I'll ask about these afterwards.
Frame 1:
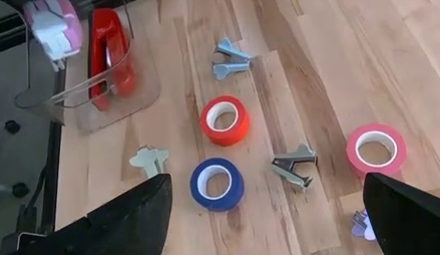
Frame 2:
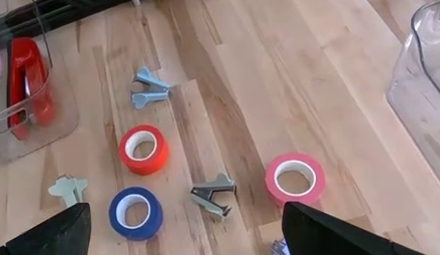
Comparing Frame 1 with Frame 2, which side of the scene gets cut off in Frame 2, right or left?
Left.
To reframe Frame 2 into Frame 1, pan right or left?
Left.
